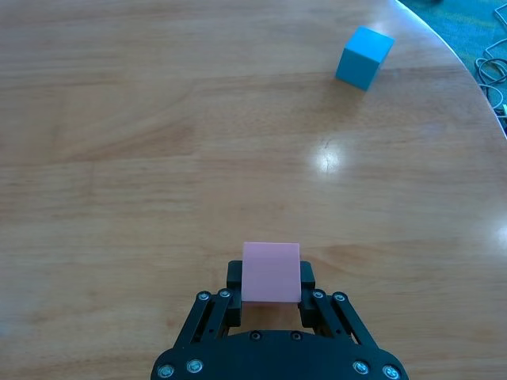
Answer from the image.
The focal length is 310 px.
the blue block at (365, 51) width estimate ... 2.9cm
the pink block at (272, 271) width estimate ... 2.9cm
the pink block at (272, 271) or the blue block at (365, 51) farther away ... the blue block
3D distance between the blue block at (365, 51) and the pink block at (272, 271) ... 18.2cm
